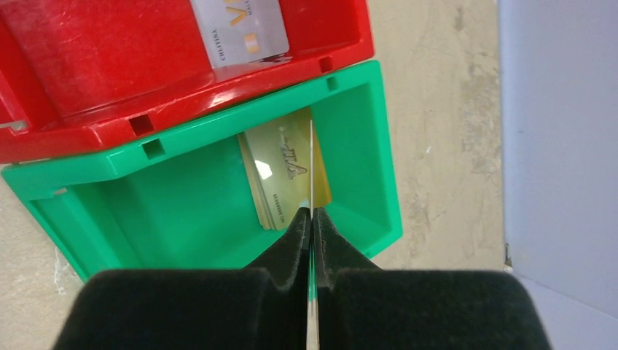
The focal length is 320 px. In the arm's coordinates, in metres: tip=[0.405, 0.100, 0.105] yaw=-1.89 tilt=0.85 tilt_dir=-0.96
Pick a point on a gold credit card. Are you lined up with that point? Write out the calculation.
Gold credit card: at (278, 140)
Where the gripper would land if lowered straight down: (238, 174)
Gap right in the image ≈ 0.027 m
Gap up in the image ≈ 0.024 m
Image right, in the arm's axes = (cos(yaw), sin(yaw)) = (cos(-1.89), sin(-1.89)) = (-0.314, -0.949)
Image up, in the arm's axes = (-sin(yaw), cos(yaw)) = (0.949, -0.314)
Move = gap right × image right + gap up × image up = 0.027 × (-0.314, -0.949) + 0.024 × (0.949, -0.314) = (0.014, -0.033) m
New position = tip + move = (0.405, 0.100) + (0.014, -0.033) = (0.419, 0.067) m
Distance to move = √(0.014² + (-0.033)²) = 0.036 m
Lined up (within 0.02 m)? 0.036 ≥ 0.02, so no
